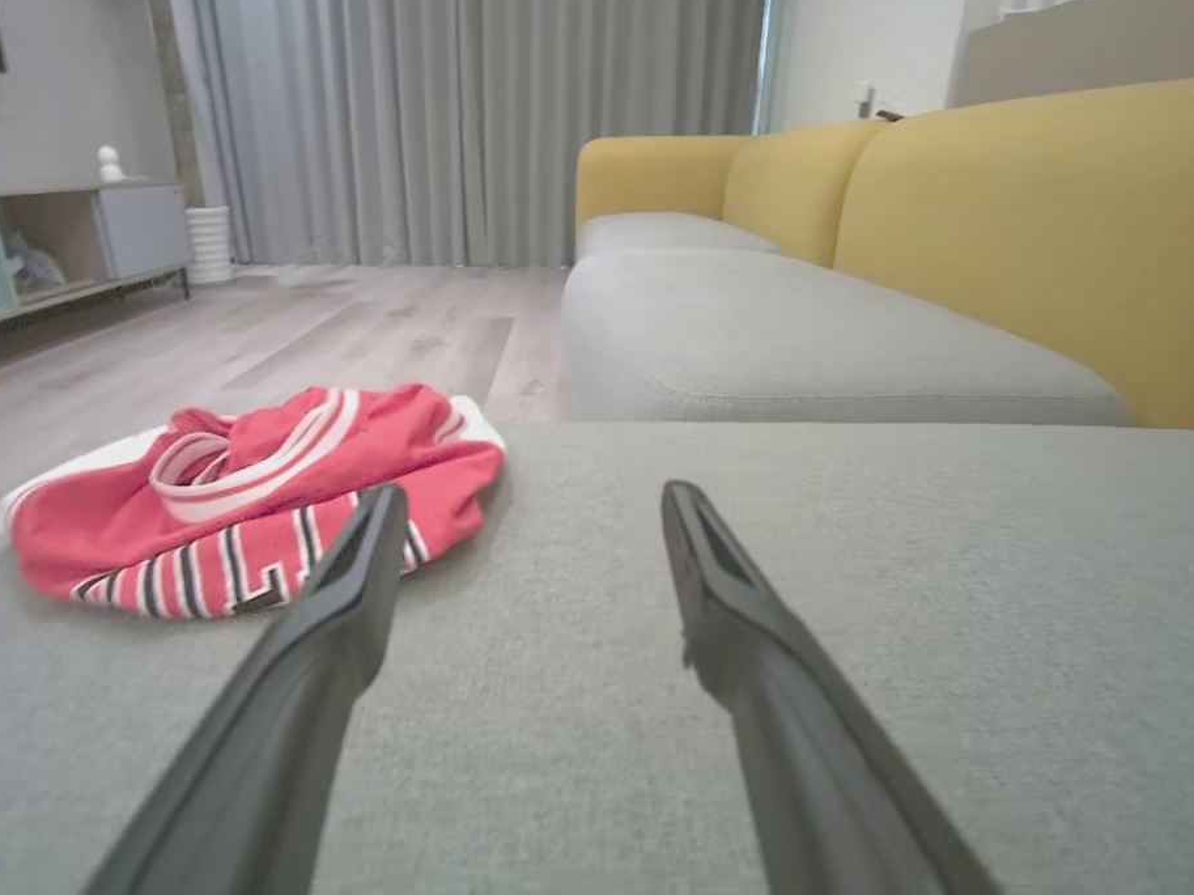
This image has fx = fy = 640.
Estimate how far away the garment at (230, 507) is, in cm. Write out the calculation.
Real size ~ 23.2 cm
Opposite edges: (18, 557), (502, 443)
Apparent size = sqrt((502 - 18)**2 + (557 - 443)**2) = 497 px
Depth = focal length * real size / apparent size = 640 * 23.2 / 497 = 29.9 cm
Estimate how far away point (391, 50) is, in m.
3.381
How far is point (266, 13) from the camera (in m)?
3.338
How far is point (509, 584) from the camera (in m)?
0.280
